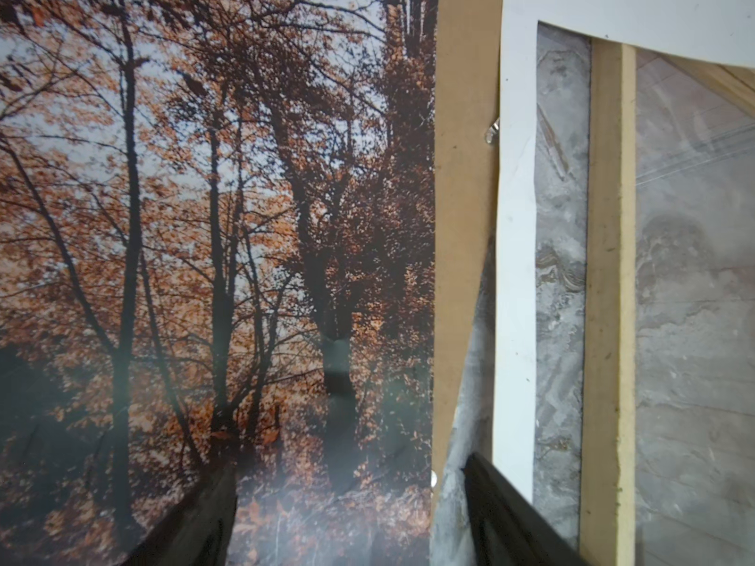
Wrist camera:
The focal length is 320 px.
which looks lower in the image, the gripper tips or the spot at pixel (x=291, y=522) The spot at pixel (x=291, y=522).
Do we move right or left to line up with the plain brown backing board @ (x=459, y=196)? Right.
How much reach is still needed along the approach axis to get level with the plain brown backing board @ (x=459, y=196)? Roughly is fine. About 12 cm.
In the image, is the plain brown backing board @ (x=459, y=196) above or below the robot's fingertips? Above.
